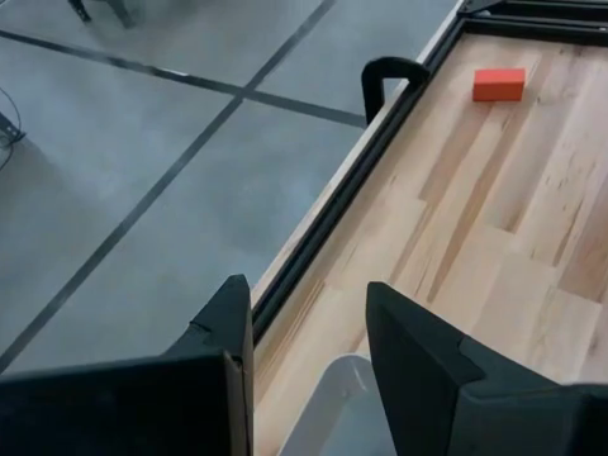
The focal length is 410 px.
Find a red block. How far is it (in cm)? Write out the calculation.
Pixel: (497, 82)
Edges: (474, 84), (523, 84)
Size in the image = 523 - 474 = 49 px
Actual size ≈ 6.0 cm
Distance from the camera = focal length × actual size / size in the image = 410 × 6.0 / 49 = 50.2 cm
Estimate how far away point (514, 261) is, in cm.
42.0
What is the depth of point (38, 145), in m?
2.469
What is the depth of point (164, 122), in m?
2.270
